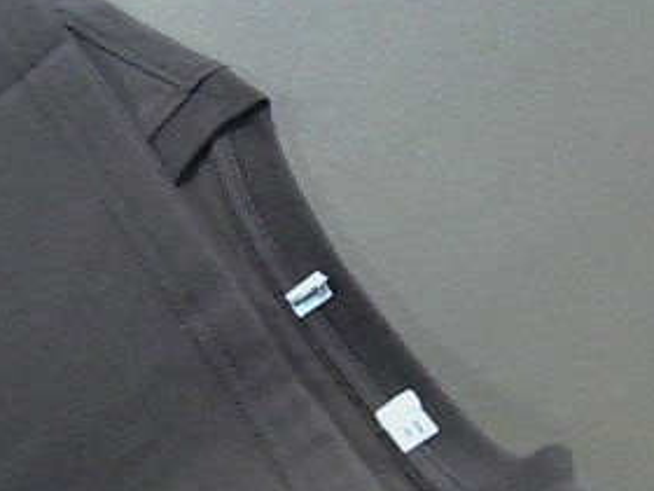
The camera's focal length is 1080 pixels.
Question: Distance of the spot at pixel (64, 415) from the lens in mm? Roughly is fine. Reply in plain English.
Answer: That's 330 millimeters.

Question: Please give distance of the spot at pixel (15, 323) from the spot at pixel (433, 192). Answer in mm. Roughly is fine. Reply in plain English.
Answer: Around 139 millimeters.

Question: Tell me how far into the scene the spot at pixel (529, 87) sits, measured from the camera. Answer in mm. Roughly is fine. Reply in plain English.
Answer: I'd estimate 348 millimeters.

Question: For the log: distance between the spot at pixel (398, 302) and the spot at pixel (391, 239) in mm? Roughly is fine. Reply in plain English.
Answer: 20 millimeters

